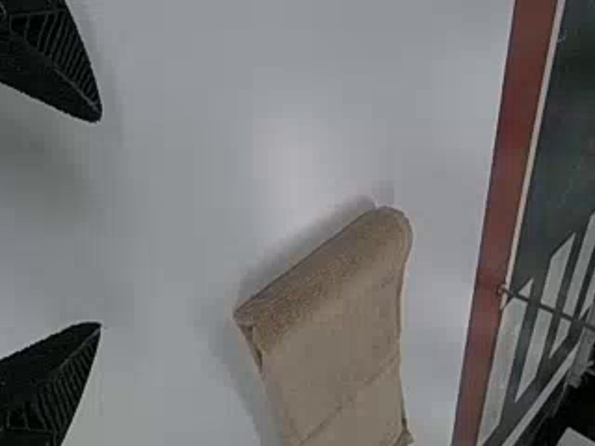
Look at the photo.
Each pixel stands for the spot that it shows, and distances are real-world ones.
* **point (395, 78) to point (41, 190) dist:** 27.5 cm
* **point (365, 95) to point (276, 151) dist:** 9.6 cm
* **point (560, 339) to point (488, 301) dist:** 319.1 cm
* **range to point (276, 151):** 27.3 cm
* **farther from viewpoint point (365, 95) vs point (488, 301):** point (488, 301)
